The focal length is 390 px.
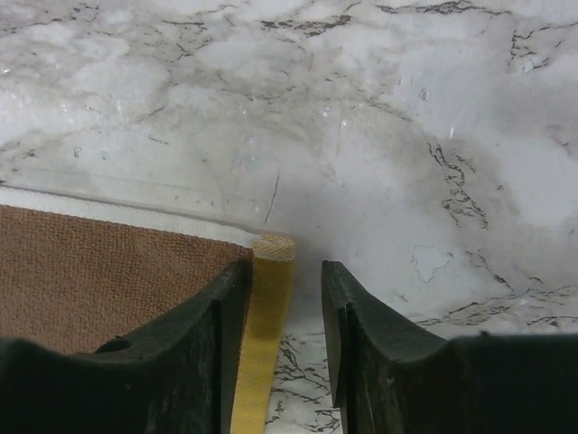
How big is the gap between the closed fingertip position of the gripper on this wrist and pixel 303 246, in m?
0.011

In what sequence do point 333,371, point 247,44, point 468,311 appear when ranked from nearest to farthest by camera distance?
point 333,371, point 247,44, point 468,311

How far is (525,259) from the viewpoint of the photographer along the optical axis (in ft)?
0.522

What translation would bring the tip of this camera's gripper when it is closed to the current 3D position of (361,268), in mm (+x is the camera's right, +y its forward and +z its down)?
(31, 7, 2)

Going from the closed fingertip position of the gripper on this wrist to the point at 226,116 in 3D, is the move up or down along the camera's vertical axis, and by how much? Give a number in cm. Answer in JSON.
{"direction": "up", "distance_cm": 5.5}

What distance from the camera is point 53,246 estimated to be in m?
0.147

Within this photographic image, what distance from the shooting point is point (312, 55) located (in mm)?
136

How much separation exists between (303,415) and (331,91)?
0.137 metres

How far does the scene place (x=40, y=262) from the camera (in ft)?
0.486

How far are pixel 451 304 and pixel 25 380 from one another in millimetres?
158

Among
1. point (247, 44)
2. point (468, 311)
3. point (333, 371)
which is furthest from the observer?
point (468, 311)

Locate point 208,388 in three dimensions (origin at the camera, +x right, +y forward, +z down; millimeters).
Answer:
(-18, 87, 38)

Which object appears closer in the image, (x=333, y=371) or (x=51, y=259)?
(x=333, y=371)

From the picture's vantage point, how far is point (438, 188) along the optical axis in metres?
0.150

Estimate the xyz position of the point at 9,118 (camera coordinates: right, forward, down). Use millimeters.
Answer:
(-96, 137, -34)

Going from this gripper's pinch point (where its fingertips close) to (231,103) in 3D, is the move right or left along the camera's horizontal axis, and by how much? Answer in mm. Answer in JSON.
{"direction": "left", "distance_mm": 19}

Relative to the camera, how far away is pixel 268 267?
149 millimetres

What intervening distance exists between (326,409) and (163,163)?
0.125 metres

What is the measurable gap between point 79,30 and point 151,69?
0.025 m

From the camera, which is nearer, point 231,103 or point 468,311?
point 231,103

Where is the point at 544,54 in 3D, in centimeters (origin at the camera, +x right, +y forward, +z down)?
(9.4, 13.9, -6.0)

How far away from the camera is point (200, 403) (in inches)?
3.17

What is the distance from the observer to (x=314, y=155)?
14.4 cm

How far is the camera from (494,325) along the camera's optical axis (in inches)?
6.53

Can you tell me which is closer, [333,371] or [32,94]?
[333,371]

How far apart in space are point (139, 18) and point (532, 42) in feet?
0.453

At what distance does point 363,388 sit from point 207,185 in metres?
0.099
